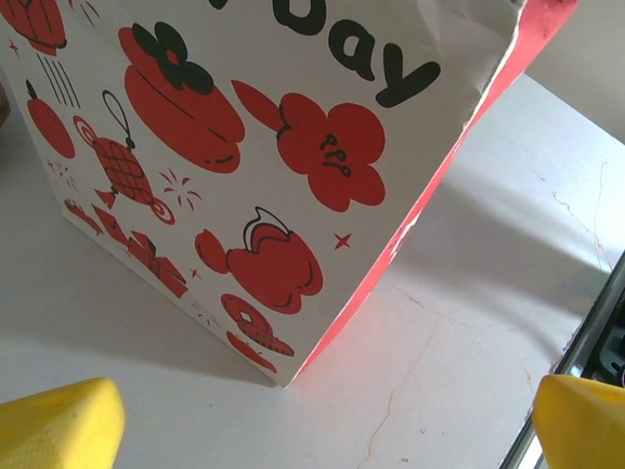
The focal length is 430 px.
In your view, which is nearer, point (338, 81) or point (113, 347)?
point (338, 81)

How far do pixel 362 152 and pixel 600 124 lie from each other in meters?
0.670

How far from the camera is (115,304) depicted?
0.293 metres

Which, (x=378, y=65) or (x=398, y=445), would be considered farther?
(x=398, y=445)

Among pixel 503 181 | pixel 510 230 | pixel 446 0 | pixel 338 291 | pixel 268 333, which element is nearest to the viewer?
pixel 446 0

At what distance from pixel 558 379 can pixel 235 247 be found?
0.141 m

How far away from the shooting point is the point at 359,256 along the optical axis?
14.9 centimetres

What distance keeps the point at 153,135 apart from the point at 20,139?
9.92 inches

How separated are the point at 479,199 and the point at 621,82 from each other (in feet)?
1.129

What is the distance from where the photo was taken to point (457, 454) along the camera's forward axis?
0.289 m

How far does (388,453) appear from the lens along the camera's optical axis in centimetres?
27.9

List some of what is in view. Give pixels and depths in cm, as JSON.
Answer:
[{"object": "bare tabletop", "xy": [460, 339], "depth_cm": 34.0}, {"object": "aluminium rail", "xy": [607, 308], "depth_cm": 39.4}]

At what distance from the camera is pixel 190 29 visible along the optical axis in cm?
12.6

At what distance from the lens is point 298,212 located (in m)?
0.152

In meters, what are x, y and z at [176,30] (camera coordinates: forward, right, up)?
(0.130, -0.041, 0.062)

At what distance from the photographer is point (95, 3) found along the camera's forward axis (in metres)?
0.143

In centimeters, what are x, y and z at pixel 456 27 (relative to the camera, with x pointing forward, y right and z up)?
(8.6, 2.9, 4.2)

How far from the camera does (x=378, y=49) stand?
98mm
